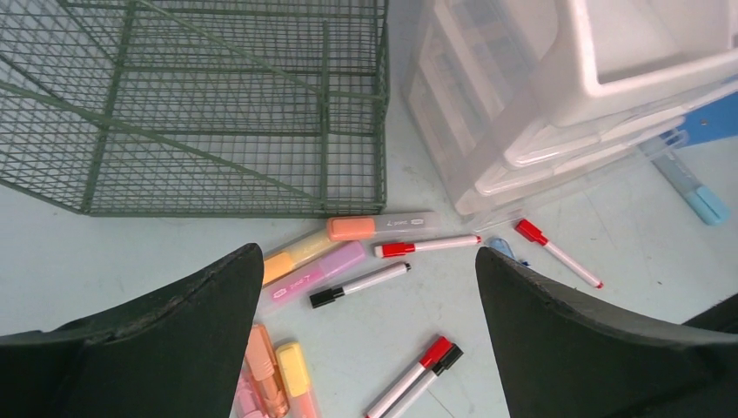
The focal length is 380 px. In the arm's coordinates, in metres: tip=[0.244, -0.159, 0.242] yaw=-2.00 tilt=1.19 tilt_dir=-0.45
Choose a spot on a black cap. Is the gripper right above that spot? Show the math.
Black cap: pixel (329, 295)
Where the gripper would land: (355, 299)
Gap right in the image ≈ -0.025 m
Gap up in the image ≈ 0.003 m
Image right, in the arm's axes = (cos(yaw), sin(yaw)) = (cos(-2.00), sin(-2.00)) = (-0.416, -0.909)
Image up, in the arm's axes = (-sin(yaw), cos(yaw)) = (0.909, -0.416)
Move = gap right × image right + gap up × image up = -0.025 × (-0.416, -0.909) + 0.003 × (0.909, -0.416) = (0.013, 0.021) m
Goal = tip + move = (0.244, -0.159) + (0.013, 0.021) = (0.257, -0.138) m
Length of the move = √(0.013² + 0.021²) = 0.025 m
Lined up (within 0.02 m)? 0.025 ≥ 0.02, so no
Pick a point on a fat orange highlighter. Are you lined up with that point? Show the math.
Fat orange highlighter: pixel (352, 228)
Where the gripper would land: (355, 299)
Gap right in the image ≈ -0.004 m
Gap up in the image ≈ 0.064 m
Image right, in the arm's axes = (cos(yaw), sin(yaw)) = (cos(-2.00), sin(-2.00)) = (-0.416, -0.909)
Image up, in the arm's axes = (-sin(yaw), cos(yaw)) = (0.909, -0.416)
Move = gap right × image right + gap up × image up = -0.004 × (-0.416, -0.909) + 0.064 × (0.909, -0.416) = (0.060, -0.023) m
Goal = tip + move = (0.244, -0.159) + (0.060, -0.023) = (0.304, -0.182) m
Length of the move = √(0.060² + (-0.023)²) = 0.064 m
Lined up (within 0.02 m)? 0.064 ≥ 0.02, so no
